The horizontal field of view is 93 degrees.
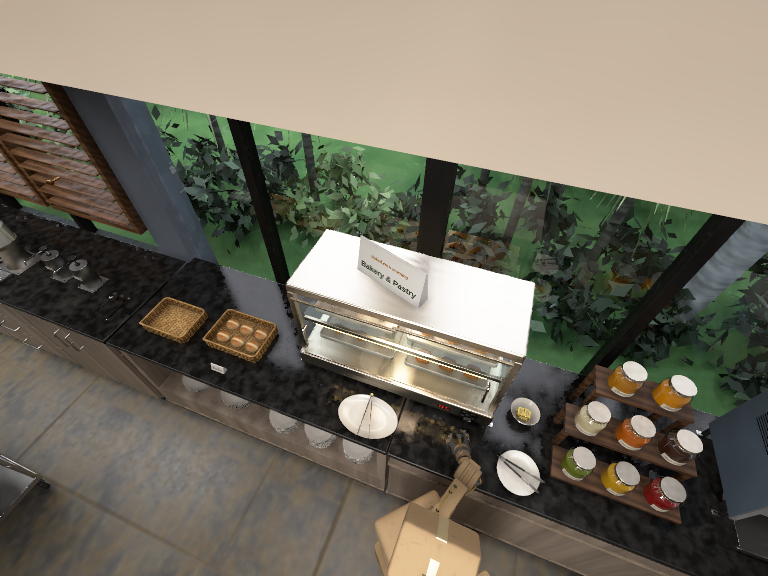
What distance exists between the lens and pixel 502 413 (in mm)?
1847

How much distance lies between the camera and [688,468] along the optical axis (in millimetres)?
1521

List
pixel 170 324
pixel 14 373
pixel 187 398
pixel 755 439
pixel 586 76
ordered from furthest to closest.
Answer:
pixel 14 373 > pixel 187 398 > pixel 170 324 > pixel 755 439 > pixel 586 76

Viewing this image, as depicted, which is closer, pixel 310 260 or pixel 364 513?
pixel 310 260

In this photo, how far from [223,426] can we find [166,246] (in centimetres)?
135.9

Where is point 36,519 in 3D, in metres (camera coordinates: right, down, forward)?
(-2.145, 1.429, 2.267)

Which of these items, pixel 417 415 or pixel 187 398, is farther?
pixel 187 398

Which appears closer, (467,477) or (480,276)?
(467,477)

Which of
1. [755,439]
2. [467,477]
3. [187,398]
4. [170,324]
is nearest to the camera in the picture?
[467,477]

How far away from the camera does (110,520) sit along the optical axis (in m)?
2.268

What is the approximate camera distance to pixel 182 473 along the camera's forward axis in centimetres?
245.1

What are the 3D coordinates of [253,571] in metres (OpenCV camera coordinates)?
(-0.751, 1.631, 2.112)

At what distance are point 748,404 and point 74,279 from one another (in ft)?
12.223

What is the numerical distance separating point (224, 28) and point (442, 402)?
5.915 feet

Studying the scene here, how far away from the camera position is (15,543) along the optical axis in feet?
7.168

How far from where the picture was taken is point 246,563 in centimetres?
213.6

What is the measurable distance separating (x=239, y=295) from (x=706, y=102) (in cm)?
247.1

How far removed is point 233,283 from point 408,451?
1522mm

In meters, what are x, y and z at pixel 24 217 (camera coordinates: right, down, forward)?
(-2.772, -0.544, 2.831)

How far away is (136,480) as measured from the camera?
241.9 centimetres

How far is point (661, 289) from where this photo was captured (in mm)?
1523

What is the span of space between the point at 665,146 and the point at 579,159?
0.055 ft

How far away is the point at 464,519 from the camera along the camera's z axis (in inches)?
83.34
